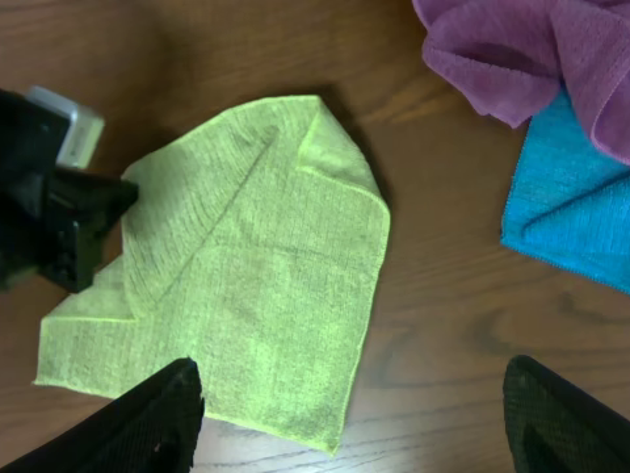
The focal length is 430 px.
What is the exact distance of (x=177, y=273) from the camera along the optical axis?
1.299 ft

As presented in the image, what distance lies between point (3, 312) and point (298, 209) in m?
0.302

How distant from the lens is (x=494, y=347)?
0.348 metres

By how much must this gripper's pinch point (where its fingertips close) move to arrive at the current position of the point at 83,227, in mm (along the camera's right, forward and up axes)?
(-158, 195, 40)

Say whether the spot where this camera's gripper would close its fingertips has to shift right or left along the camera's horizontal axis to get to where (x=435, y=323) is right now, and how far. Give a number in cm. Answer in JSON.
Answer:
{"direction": "right", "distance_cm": 9.6}

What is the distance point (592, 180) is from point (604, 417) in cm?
34.0

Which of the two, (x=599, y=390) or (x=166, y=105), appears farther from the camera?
(x=166, y=105)

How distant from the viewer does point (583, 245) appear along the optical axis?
1.085 ft

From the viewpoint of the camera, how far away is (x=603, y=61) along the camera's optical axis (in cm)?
28.5

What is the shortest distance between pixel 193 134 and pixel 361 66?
6.38 inches

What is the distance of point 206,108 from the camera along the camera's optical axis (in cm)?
40.5

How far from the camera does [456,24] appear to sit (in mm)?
340

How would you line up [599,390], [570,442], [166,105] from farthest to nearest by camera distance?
[166,105], [599,390], [570,442]

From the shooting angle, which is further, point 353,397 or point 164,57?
point 164,57

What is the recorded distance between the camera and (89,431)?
0.065m

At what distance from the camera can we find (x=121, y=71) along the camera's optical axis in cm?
42.2

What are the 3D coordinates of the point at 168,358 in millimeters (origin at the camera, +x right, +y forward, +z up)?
(-131, 394, -110)

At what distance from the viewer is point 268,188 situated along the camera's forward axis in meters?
0.386

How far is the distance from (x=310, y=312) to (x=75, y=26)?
0.362 meters

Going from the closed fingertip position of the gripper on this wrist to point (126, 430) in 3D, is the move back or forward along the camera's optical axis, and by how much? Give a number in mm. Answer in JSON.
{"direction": "back", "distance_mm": 27}

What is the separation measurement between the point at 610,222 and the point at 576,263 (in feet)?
0.136

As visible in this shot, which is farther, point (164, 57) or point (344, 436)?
point (164, 57)

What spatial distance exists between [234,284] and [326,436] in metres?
0.155

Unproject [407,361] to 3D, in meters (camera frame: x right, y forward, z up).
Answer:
(0.080, 0.360, -0.107)

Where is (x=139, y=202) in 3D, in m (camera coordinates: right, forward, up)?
(-0.156, 0.393, 0.030)

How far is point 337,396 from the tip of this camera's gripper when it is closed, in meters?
0.291

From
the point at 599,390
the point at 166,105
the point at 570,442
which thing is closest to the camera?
the point at 570,442
